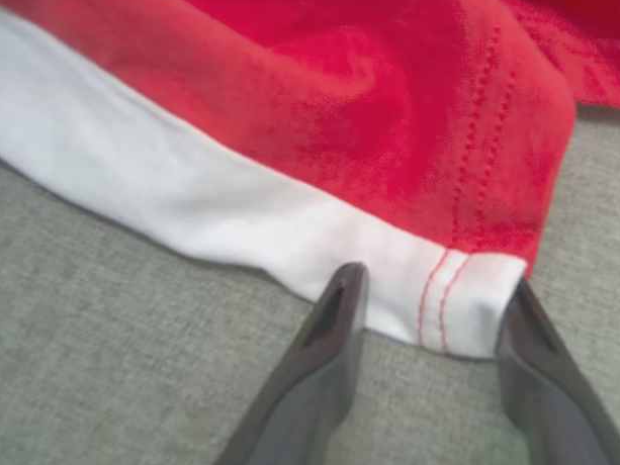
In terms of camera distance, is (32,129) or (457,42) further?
(32,129)

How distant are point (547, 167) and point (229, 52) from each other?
6.7 cm

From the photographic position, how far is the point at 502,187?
0.095 m

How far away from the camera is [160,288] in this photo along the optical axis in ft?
0.348

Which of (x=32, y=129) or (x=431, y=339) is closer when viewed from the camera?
(x=431, y=339)

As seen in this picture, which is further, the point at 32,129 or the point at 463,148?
the point at 32,129

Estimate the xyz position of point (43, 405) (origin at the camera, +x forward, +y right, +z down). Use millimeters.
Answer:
(98, -46, 31)

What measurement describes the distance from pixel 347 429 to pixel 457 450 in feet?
0.067

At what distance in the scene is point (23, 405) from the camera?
0.324ft

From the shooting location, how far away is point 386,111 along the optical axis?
0.344ft

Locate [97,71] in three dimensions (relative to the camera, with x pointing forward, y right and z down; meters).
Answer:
(0.115, -0.042, -0.033)

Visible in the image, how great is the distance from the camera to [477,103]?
9.5cm

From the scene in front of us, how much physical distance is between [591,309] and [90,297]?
3.95 inches

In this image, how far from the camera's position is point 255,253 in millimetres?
108

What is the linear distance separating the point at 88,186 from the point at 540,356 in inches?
3.82

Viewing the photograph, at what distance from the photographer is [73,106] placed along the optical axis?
0.387 ft

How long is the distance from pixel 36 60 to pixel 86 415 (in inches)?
2.94

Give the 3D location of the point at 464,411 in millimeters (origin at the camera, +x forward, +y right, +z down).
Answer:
(87, 28, 34)

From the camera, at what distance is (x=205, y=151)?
0.109 m

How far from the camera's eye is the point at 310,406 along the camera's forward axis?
0.075 m
